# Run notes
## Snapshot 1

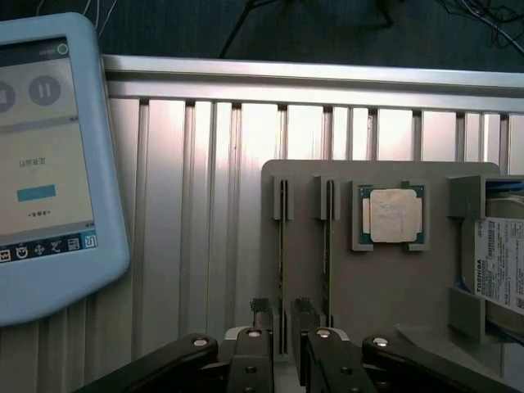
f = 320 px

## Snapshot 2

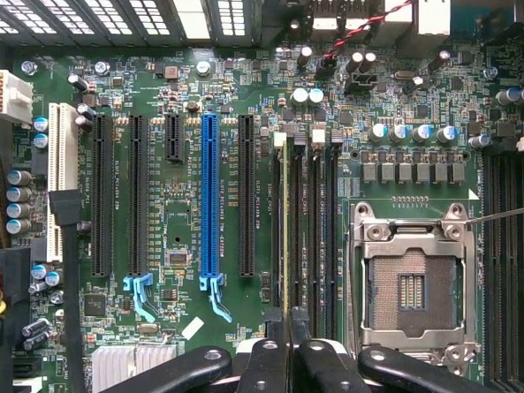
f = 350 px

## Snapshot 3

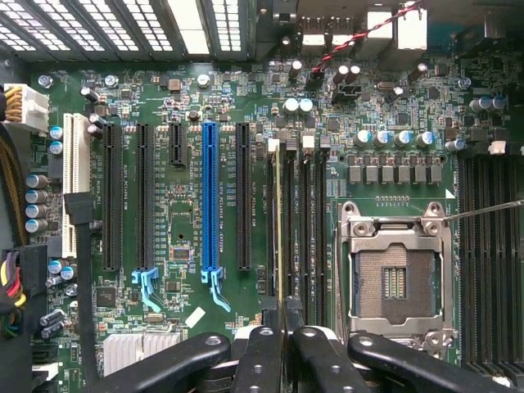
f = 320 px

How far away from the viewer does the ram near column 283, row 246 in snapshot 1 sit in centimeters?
26.7 centimetres
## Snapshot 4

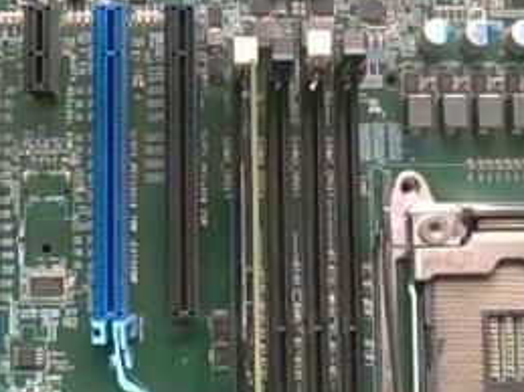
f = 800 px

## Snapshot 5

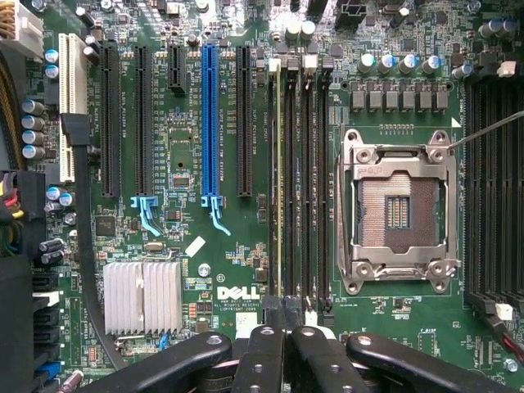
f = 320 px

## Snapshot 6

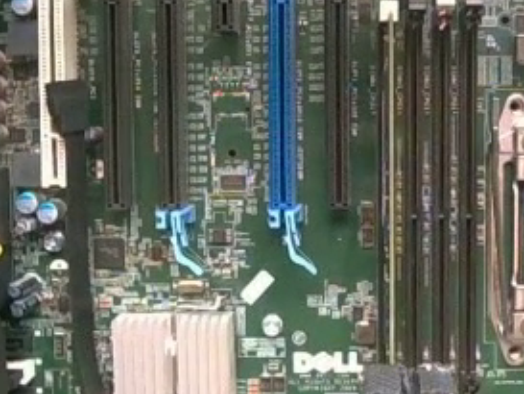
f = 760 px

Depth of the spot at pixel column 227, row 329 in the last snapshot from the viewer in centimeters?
28.8 centimetres
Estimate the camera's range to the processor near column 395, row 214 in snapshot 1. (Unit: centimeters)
25.9 centimetres
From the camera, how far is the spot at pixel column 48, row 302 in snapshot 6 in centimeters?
30.5 centimetres
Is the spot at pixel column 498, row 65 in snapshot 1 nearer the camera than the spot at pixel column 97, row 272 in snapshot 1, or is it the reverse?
The spot at pixel column 97, row 272 in snapshot 1
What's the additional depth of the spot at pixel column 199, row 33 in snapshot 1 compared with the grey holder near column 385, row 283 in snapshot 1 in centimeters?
83.5 centimetres
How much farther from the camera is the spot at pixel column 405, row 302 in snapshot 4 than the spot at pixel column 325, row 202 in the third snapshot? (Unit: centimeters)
3.3 centimetres
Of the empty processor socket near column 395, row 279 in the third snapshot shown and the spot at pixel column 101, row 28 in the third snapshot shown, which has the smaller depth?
The spot at pixel column 101, row 28 in the third snapshot shown
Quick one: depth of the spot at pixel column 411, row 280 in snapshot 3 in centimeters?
20.4 centimetres
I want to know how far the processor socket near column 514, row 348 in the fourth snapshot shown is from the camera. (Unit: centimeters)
23.9 centimetres
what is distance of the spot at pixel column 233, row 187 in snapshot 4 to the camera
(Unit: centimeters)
23.5 centimetres
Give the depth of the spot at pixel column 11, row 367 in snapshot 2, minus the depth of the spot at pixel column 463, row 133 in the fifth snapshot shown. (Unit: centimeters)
-2.9 centimetres
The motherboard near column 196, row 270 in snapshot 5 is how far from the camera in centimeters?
20.2 centimetres
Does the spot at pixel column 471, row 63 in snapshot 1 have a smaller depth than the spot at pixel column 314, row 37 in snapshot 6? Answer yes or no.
No
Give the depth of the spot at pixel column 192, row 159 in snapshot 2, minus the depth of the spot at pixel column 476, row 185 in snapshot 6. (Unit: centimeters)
-7.6 centimetres
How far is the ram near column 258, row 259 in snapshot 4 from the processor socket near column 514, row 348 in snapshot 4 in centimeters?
8.0 centimetres
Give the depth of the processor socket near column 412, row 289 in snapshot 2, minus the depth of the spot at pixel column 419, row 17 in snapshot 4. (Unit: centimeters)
-4.5 centimetres
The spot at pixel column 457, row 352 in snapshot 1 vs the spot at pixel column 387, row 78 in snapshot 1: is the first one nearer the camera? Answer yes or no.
Yes
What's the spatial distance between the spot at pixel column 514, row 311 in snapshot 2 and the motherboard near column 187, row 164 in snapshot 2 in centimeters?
21.0 centimetres
